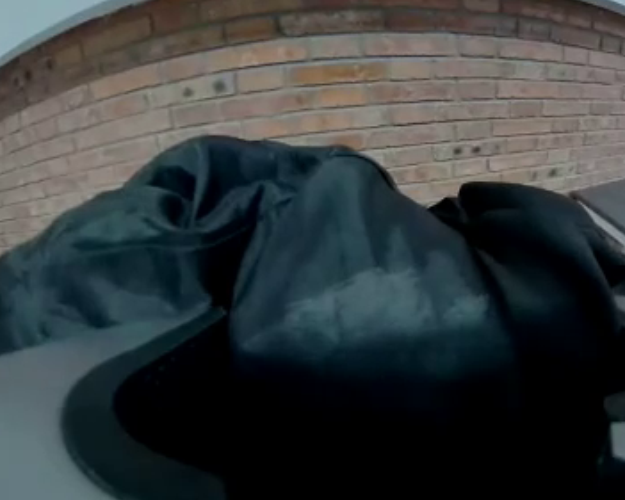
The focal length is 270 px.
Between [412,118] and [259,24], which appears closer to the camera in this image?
[259,24]

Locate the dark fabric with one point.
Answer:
[357,278]

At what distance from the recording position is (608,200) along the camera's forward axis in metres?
0.579

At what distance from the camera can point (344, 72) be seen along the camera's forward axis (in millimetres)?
521

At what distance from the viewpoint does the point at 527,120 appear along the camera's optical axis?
1.749ft

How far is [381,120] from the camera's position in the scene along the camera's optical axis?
585mm

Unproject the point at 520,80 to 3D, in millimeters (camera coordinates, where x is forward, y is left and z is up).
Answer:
(466, -532, 438)

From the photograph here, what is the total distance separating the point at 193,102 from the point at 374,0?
480 mm

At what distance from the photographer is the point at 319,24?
18.06 inches

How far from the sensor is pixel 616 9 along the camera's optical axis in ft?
0.675

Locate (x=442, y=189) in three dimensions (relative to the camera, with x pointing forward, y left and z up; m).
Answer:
(0.696, -0.368, 0.166)

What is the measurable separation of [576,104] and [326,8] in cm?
80.2

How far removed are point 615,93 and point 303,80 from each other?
1040 mm

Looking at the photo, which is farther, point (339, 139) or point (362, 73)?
point (339, 139)

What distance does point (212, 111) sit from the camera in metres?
0.604

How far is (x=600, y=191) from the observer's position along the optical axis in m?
0.616

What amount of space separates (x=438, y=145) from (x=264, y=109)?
0.454 meters
